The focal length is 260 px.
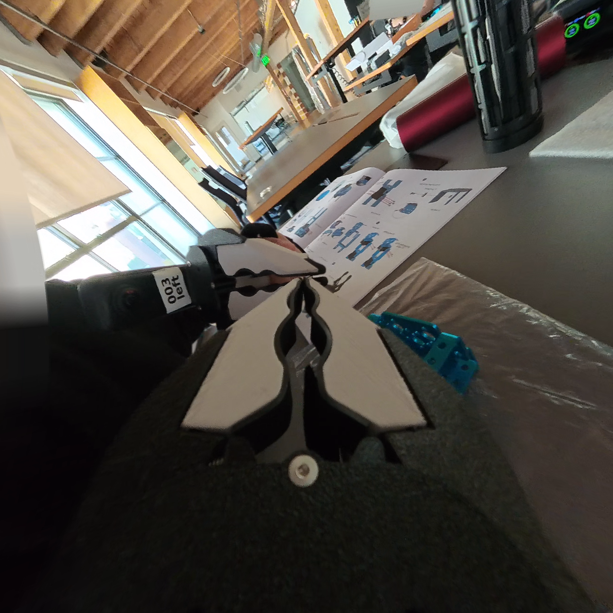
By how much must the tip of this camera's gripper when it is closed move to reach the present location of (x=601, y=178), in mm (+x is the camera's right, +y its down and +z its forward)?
(232, -85, 49)

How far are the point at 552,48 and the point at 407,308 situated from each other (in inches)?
15.35

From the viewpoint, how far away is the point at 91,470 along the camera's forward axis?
216mm

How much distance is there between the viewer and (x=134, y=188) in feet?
12.50

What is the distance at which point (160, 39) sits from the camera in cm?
451.9

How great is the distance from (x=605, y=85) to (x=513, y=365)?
343mm

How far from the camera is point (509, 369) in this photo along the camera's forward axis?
15.6 cm

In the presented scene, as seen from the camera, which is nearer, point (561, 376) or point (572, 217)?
point (561, 376)

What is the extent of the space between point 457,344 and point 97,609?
14.2cm

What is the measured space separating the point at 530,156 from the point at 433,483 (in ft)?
1.16

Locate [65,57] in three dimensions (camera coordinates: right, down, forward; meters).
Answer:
(-3.319, -3.429, 3.548)

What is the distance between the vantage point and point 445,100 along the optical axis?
386 mm

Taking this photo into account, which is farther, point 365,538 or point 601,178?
point 601,178

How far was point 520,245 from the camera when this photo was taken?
20.7 centimetres

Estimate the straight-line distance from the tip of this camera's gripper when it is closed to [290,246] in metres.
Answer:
0.08

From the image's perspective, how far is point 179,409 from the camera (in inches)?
2.67

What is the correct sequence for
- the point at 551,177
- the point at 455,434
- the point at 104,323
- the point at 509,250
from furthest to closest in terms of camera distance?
the point at 551,177 > the point at 509,250 > the point at 104,323 > the point at 455,434

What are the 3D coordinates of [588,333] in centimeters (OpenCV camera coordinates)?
(15.8, 1.5, 14.4)

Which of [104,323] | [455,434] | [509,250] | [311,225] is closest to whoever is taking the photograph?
[455,434]

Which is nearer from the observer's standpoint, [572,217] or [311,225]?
[572,217]

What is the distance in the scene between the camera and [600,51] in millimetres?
313

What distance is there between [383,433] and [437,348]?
0.274 ft

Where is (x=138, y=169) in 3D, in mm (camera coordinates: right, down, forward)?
(-2615, -2133, 4001)

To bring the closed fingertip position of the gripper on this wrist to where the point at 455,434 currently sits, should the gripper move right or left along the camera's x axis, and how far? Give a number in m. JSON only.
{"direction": "right", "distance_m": 0.037}

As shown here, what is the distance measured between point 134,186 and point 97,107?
1.11 meters

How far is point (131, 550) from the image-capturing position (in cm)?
4.2

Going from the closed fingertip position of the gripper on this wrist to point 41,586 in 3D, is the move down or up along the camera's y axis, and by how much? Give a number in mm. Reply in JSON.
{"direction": "down", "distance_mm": 61}
